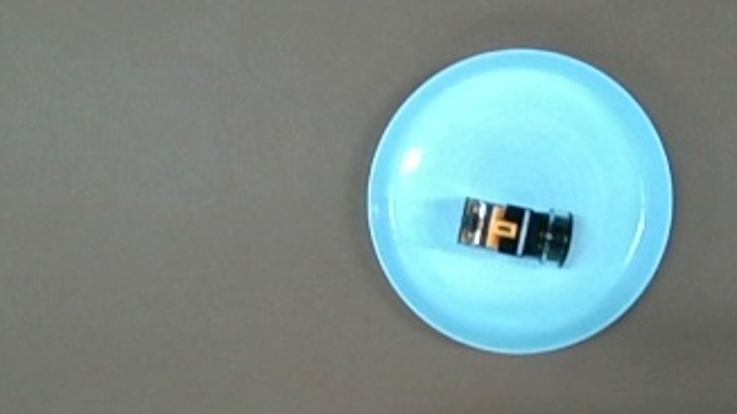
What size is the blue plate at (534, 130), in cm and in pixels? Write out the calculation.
True size ~ 18.6 cm
Edges: (519, 50), (519, 354)
Size in the image = 354 - 50 = 304 px
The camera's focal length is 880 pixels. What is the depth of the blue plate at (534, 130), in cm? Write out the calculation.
Distance from the camera = focal length * true size / size in the image = 880 * 18.6 / 304 = 53.8 cm
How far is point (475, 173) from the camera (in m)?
0.549
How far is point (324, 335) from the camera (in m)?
0.563
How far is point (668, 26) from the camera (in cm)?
54.5
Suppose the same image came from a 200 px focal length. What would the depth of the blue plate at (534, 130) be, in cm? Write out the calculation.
Distance from the camera = focal length * true size / size in the image = 200 * 18.6 / 304 = 12.2 cm
